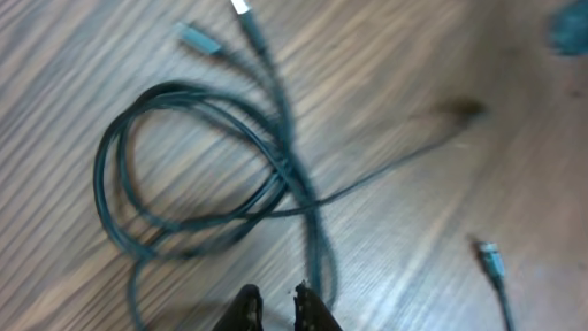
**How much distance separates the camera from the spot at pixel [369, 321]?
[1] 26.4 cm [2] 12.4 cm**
[1]

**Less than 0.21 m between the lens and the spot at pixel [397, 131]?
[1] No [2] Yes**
[1]

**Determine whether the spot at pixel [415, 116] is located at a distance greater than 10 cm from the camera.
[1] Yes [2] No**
[1]

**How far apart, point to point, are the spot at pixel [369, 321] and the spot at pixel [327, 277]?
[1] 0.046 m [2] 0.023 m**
[1]

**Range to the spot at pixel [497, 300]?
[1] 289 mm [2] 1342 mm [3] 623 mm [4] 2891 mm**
[1]

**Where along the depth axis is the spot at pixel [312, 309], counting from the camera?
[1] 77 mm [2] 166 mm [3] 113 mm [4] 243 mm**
[1]

